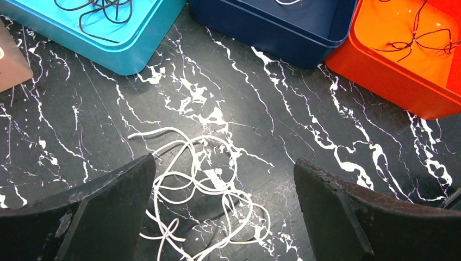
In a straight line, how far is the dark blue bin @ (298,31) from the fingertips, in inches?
The gap is 7.0 inches.
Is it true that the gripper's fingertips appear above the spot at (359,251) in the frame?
Yes.
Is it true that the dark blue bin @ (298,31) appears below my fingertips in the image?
No.
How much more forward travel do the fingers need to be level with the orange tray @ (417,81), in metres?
About 0.131 metres, forward only.
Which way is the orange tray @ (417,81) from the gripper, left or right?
Right.
